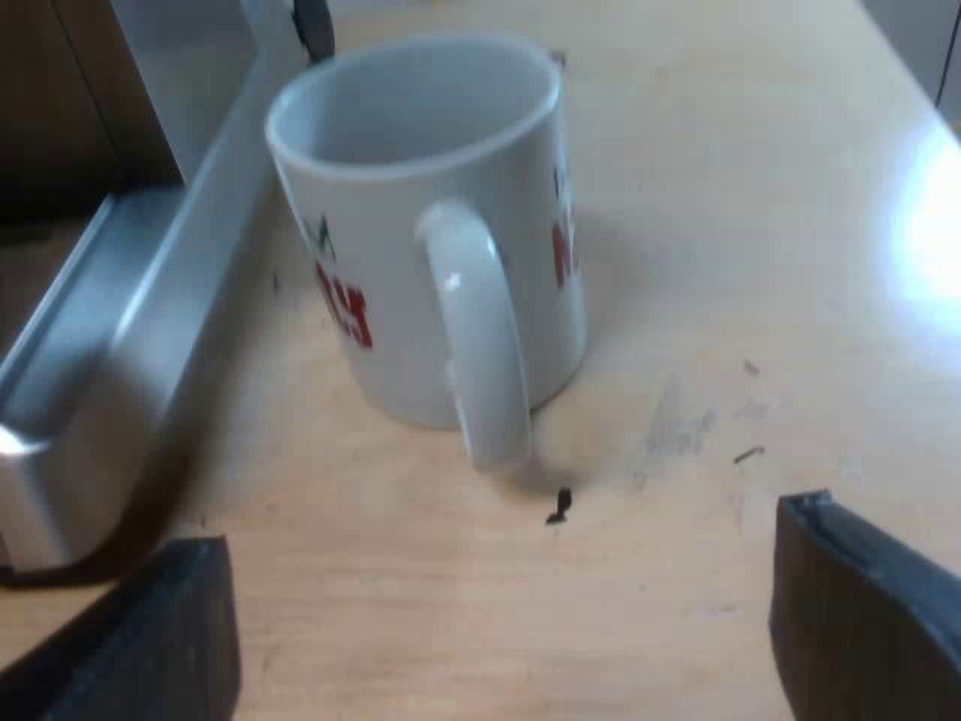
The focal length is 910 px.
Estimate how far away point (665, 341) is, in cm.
30.2
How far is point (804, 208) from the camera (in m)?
0.347
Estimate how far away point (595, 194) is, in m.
0.373
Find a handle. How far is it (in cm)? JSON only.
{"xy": [484, 338], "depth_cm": 21.3}
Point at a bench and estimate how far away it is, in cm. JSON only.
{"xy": [781, 226], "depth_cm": 34.1}
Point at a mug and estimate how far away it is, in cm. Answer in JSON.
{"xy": [436, 226], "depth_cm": 22.6}
